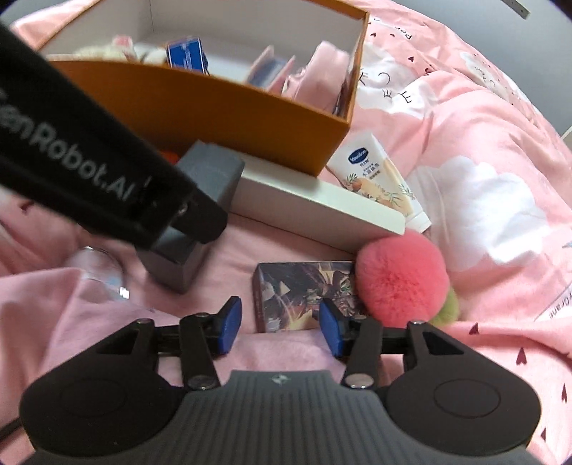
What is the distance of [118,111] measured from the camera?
0.175m

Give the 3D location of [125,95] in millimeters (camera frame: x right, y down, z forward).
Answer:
(-118, -110, 156)

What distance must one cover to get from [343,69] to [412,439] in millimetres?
193

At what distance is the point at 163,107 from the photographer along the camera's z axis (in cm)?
16.4

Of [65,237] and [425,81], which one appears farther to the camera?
[425,81]

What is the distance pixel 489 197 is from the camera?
186 mm

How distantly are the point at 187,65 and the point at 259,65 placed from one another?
0.104 meters

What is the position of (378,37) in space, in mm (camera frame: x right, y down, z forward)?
(167, -352, 341)

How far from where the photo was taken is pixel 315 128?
6.02 inches

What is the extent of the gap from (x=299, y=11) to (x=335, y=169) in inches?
8.15

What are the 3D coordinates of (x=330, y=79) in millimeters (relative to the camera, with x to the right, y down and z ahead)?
(32, -106, 150)

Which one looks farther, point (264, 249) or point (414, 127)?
point (414, 127)

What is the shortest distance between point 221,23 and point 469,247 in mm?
392

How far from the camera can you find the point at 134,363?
0.187 feet

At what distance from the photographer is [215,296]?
19.1 centimetres

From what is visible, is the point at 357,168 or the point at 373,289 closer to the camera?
the point at 373,289

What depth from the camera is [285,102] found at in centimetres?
14.0

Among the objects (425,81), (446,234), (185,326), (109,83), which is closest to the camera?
(185,326)

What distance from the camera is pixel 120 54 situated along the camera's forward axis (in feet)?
0.624

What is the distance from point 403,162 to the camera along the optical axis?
0.266m

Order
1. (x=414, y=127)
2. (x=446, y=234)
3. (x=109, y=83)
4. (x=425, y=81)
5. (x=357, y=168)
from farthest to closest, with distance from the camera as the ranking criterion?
(x=425, y=81)
(x=414, y=127)
(x=357, y=168)
(x=446, y=234)
(x=109, y=83)

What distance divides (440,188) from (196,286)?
23.7 cm

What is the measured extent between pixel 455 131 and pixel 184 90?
0.267 meters
